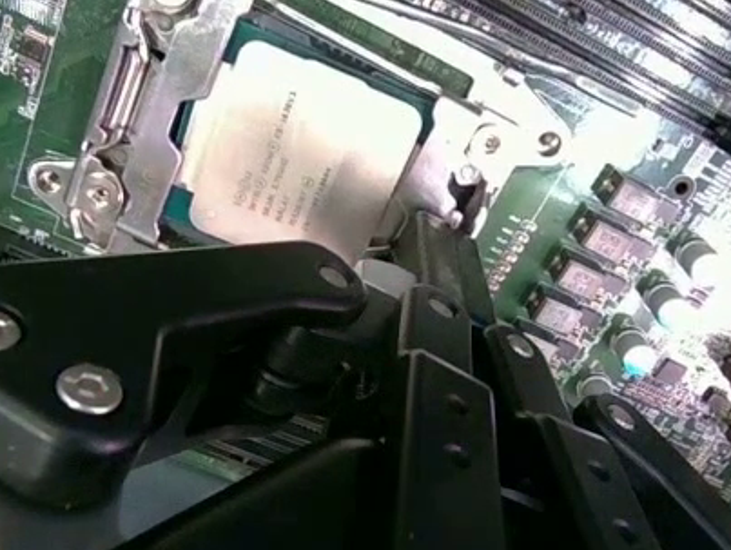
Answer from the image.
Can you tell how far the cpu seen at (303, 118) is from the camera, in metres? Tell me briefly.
About 0.144 meters.
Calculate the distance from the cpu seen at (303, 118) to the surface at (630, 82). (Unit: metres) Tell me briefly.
Roughly 0.067 meters in a straight line.
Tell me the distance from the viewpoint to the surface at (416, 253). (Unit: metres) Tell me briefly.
0.140 meters, roughly.
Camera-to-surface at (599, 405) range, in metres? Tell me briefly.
0.117 meters or so.
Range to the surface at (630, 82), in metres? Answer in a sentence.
The surface at (630, 82) sits about 0.146 meters away.
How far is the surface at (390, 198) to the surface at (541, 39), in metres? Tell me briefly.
Approximately 0.043 meters.
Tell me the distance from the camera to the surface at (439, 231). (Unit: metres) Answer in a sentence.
The surface at (439, 231) sits about 0.149 meters away.
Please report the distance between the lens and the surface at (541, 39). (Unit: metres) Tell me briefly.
Roughly 0.143 meters.
